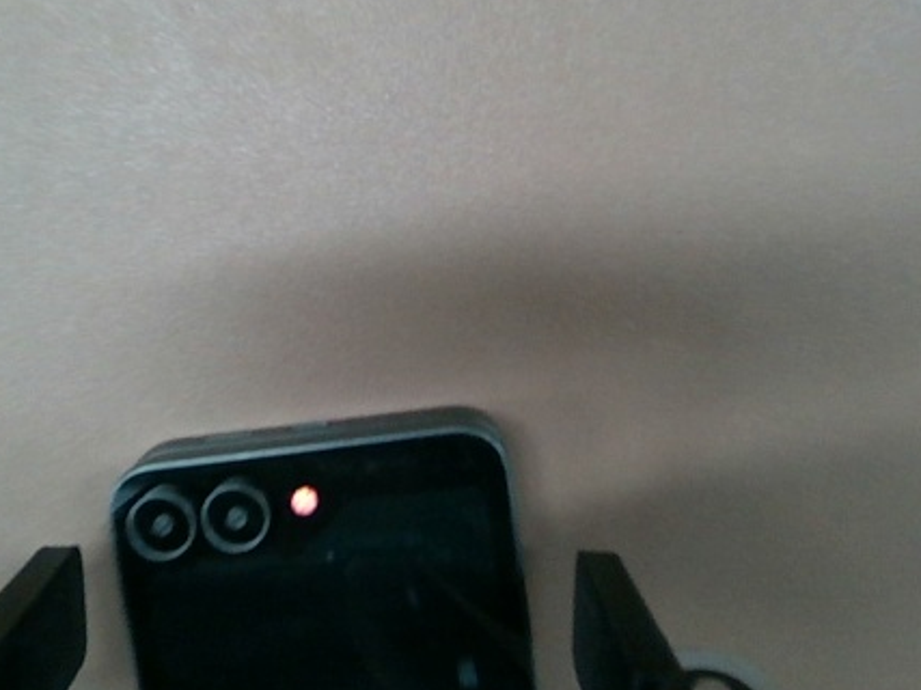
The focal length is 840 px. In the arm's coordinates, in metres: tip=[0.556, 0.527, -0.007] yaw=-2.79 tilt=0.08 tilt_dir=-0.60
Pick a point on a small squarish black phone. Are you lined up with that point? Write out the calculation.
Small squarish black phone: at (322, 600)
Spot straight below the gripper: (336, 572)
Offset right in the image ≈ -0.001 m
Offset up in the image ≈ 0.003 m
Image right, in the arm's axes = (cos(yaw), sin(yaw)) = (cos(-2.79), sin(-2.79)) = (-0.939, -0.344)
Image up, in the arm's axes = (-sin(yaw), cos(yaw)) = (0.344, -0.939)
Move = offset right × image right + offset up × image up = -0.001 × (-0.939, -0.344) + 0.003 × (0.344, -0.939) = (0.002, -0.002) m
Goal = tip + move = (0.556, 0.527) + (0.002, -0.002) = (0.558, 0.525) m
Length of the move = √(0.002² + (-0.002)²) = 0.003 m
Lined up (within 0.02 m)? 0.003 < 0.02, so yes
